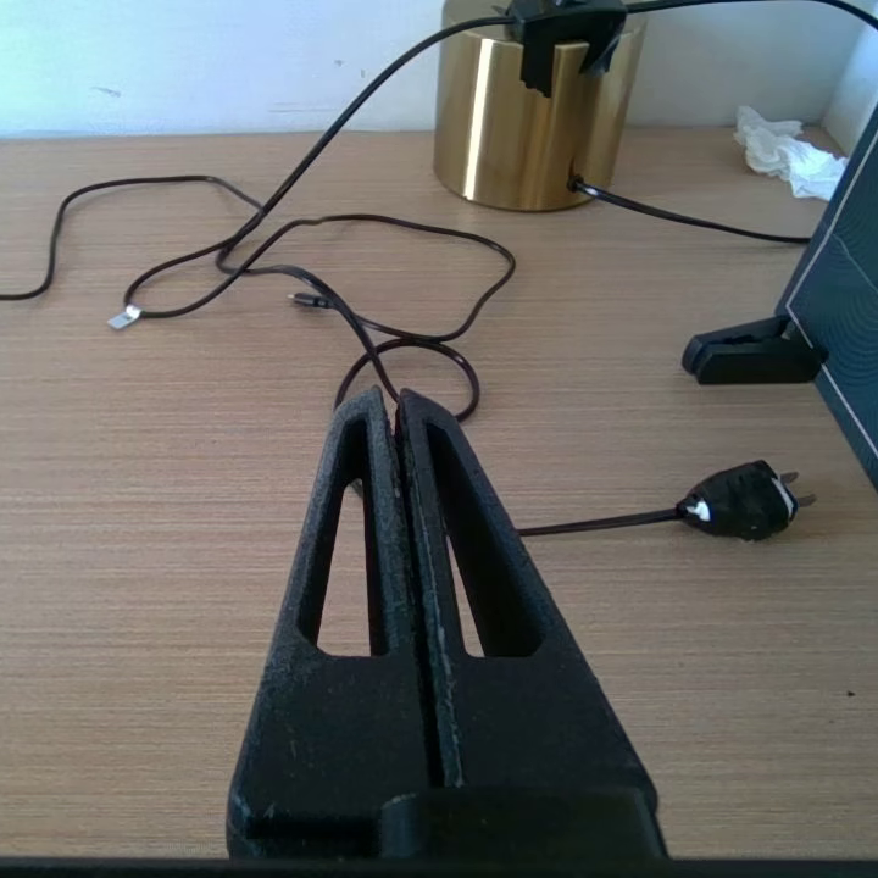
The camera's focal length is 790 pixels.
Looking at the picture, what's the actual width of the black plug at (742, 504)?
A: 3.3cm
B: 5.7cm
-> A
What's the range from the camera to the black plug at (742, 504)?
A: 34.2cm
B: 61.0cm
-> A
